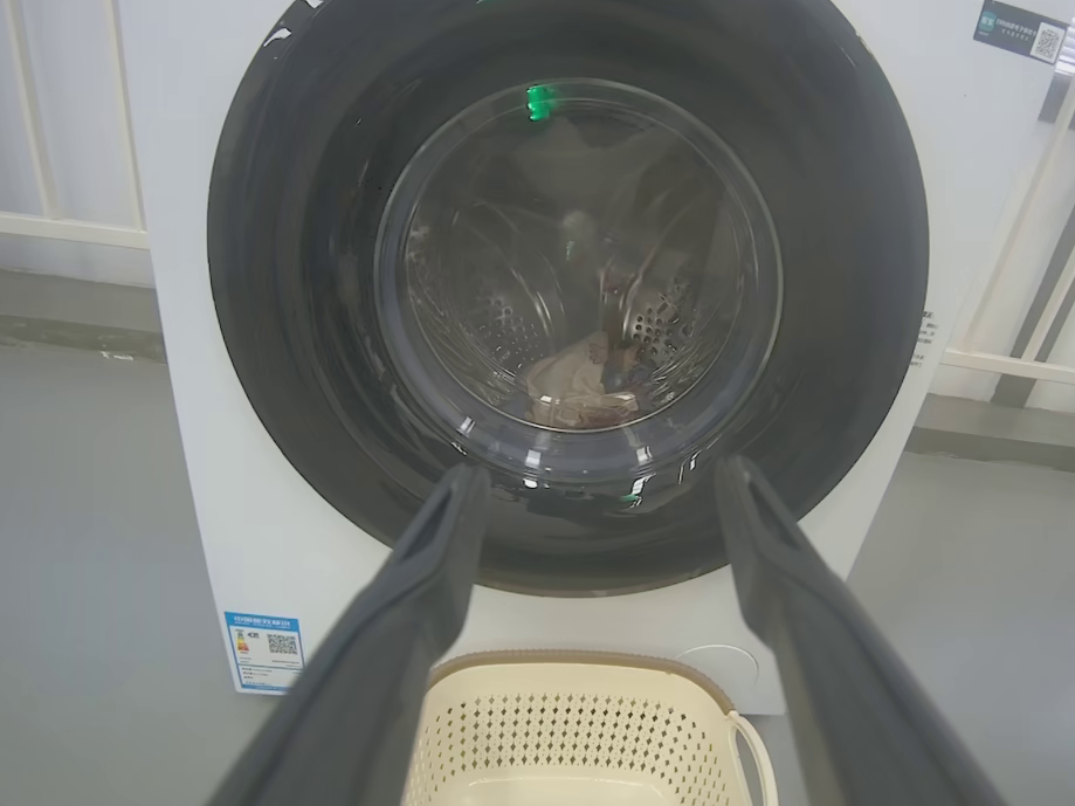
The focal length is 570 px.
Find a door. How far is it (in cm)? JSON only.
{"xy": [842, 256], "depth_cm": 37.2}
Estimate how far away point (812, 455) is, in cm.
42.6
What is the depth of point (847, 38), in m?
0.308
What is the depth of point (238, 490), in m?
0.442
